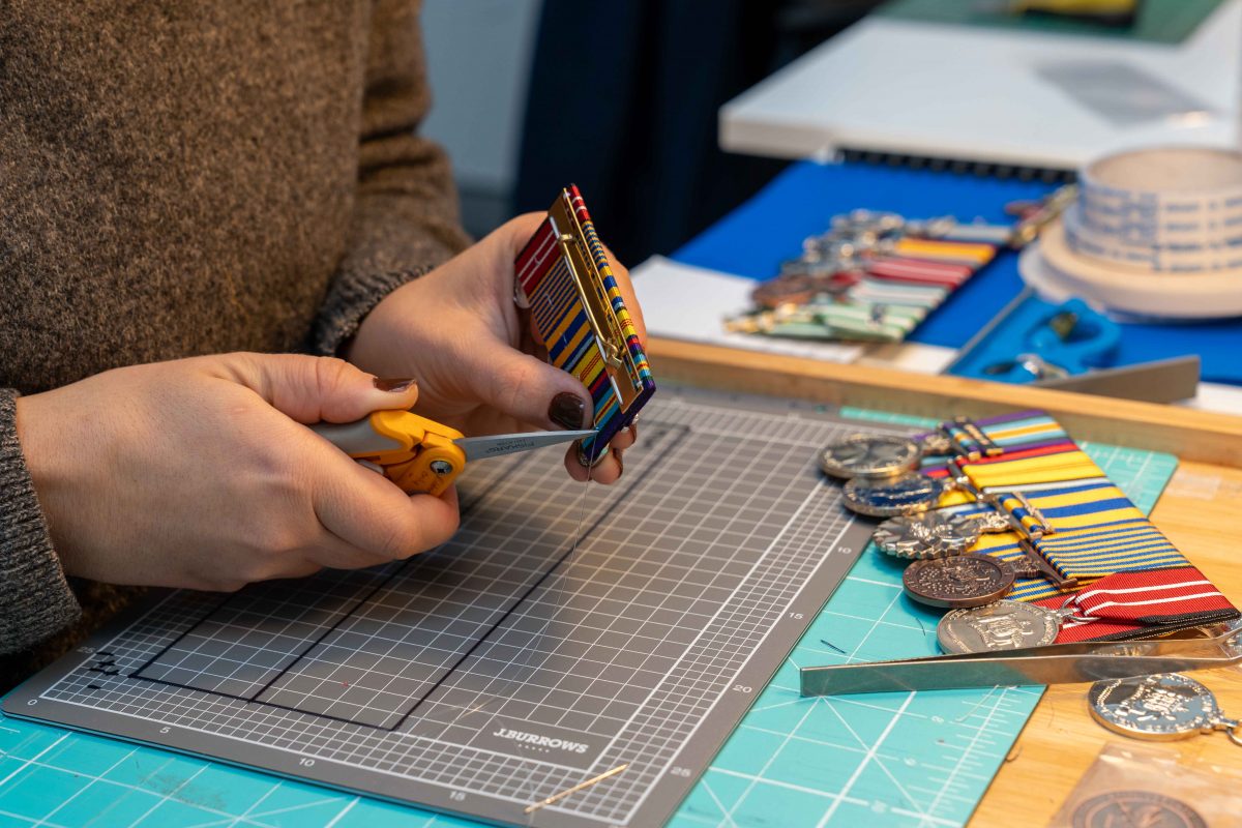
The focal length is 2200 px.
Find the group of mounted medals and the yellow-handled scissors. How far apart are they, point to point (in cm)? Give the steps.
Group of mounted medals: pixel (949, 534), depth ≈ 69.9 cm
Yellow-handled scissors: pixel (427, 448), depth ≈ 67.4 cm
Gap in the image plane ≈ 16.6 cm
Depth gap = 69.9 − 67.4 = 2.5 cm
Total distance = √(gap in the image plane² + depth gap²) = √(16.6² + 2.5²) = 16.8 cm
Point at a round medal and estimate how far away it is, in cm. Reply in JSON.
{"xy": [1157, 707], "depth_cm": 61.9}
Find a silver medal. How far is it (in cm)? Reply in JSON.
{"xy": [998, 627], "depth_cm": 65.1}
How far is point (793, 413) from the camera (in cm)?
81.1
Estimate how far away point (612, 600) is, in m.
0.690
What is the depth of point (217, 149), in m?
0.764
